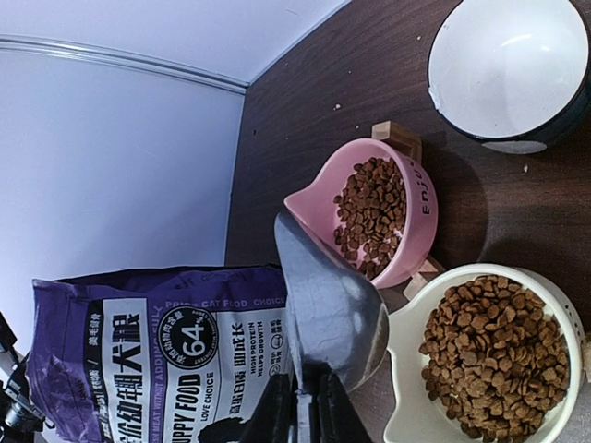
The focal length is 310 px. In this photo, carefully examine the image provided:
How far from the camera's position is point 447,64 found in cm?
18.1

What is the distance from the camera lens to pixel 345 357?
92mm

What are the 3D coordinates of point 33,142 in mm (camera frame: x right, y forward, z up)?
(-568, 486, 164)

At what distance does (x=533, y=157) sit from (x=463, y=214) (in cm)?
7.1

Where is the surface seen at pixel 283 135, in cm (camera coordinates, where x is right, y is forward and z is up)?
(-2.6, 49.4, 13.6)

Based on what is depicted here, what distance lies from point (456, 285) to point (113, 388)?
0.294 m

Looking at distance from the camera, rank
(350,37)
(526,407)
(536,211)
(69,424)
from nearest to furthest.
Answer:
(526,407)
(536,211)
(69,424)
(350,37)

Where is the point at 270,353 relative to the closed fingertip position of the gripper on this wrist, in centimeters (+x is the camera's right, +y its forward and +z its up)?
(-3.2, 20.6, -8.1)

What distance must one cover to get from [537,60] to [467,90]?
0.062 m

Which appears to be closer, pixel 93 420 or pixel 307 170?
pixel 93 420

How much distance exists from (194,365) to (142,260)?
441 mm

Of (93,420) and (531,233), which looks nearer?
(531,233)

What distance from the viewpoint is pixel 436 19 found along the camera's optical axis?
0.249 meters

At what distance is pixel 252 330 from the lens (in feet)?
0.961

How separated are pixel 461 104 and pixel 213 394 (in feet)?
1.039

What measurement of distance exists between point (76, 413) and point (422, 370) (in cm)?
32.5

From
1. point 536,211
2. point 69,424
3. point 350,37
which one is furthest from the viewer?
point 350,37

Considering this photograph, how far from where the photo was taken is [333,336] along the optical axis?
0.306 feet

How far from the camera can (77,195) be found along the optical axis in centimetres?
54.3

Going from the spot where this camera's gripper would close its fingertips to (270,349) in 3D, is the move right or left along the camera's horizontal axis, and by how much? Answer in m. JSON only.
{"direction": "left", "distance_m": 0.032}

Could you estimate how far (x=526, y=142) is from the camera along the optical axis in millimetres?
134

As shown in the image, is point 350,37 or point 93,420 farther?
point 350,37

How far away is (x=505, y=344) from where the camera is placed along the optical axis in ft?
0.442

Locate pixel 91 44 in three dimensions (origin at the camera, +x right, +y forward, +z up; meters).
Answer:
(-0.475, 0.527, 0.399)

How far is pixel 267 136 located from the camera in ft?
1.807

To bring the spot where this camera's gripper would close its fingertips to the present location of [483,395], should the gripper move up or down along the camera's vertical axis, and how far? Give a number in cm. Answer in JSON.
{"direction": "down", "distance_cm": 4.3}

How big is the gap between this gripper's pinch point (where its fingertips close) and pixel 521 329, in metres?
0.126
